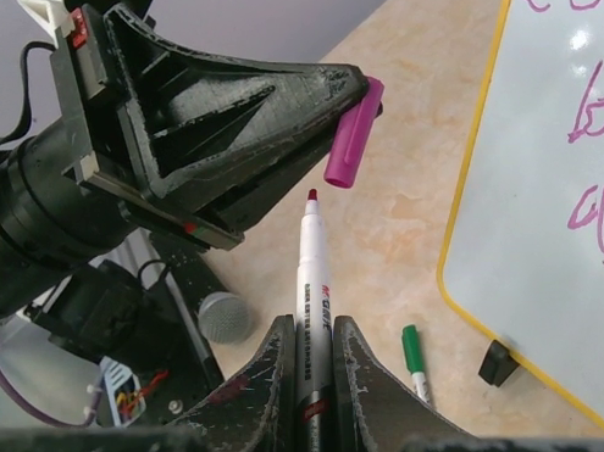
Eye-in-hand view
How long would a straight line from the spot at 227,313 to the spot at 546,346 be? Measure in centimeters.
The 3D distance between the spot at 227,313 and the spot at 546,346 comes to 29.4 cm.
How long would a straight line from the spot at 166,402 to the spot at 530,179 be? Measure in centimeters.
The 3D distance between the spot at 166,402 and the spot at 530,179 comes to 40.1 cm.
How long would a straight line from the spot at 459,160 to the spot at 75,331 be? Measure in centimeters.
The 3D distance between the spot at 459,160 and the spot at 75,331 comes to 38.9 cm.
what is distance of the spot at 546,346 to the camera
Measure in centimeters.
Measured from the camera, the spot at 546,346 is 32.4 cm away.
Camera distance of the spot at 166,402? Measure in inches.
The spot at 166,402 is at a depth of 20.7 in.
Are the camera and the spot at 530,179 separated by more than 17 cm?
yes
